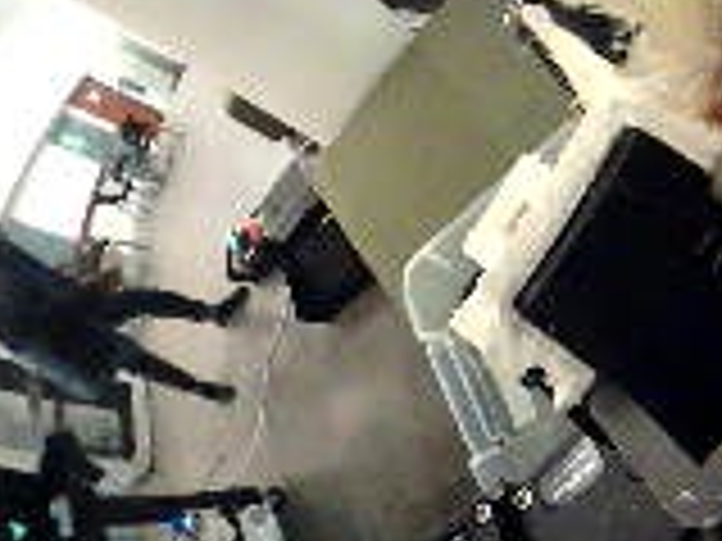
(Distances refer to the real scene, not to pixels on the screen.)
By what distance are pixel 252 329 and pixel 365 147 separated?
154.1cm

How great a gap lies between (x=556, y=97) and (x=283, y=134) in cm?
212.0

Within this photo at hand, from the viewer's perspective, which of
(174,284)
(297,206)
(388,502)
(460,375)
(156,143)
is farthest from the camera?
(156,143)

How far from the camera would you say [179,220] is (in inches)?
155.27

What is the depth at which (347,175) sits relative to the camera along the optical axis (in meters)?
0.83

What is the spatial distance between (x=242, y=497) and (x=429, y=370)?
97.8 cm

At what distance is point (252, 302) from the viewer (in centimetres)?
212.2

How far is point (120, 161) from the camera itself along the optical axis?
523.0 centimetres

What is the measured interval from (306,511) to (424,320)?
148.3 cm

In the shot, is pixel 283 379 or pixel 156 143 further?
pixel 156 143

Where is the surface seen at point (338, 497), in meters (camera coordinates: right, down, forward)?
(-0.117, 0.943, 1.287)

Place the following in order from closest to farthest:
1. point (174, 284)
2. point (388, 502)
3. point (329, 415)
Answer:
point (388, 502) < point (329, 415) < point (174, 284)

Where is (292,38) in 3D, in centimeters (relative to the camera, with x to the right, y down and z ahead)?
(-20.8, -64.1, 83.5)

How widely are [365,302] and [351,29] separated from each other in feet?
3.35

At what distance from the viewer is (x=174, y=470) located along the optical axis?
2415mm

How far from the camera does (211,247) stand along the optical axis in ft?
9.69

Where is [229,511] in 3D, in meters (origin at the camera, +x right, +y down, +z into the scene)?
(-0.572, 1.001, 1.226)

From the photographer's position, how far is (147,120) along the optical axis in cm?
549.9

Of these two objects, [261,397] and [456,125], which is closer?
[456,125]

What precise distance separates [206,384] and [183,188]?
10.244 ft

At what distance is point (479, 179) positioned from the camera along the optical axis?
0.56m

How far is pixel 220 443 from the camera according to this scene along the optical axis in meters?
1.99

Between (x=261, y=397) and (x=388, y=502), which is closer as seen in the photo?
(x=388, y=502)
